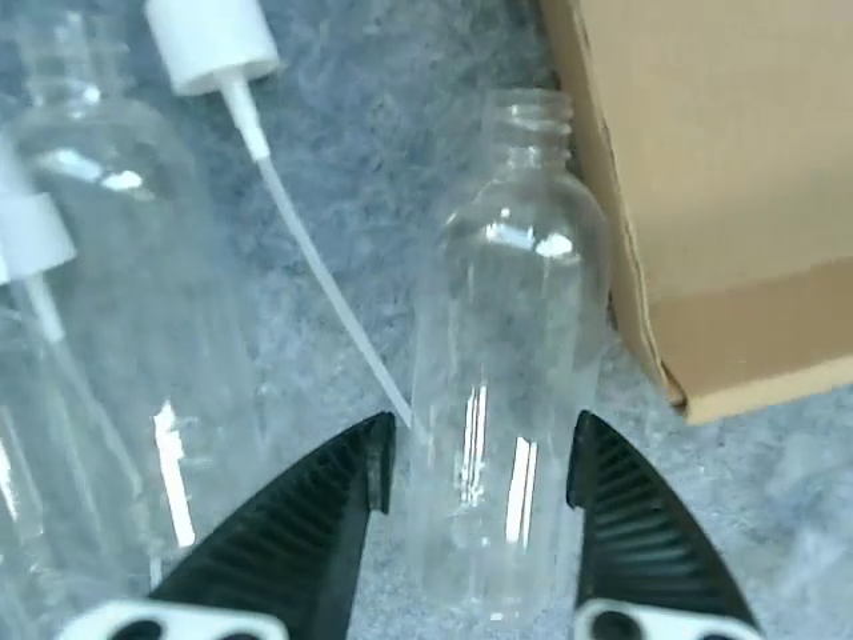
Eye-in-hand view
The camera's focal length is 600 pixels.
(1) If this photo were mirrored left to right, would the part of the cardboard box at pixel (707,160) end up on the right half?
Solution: No.
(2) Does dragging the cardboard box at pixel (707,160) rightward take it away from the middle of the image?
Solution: Yes.
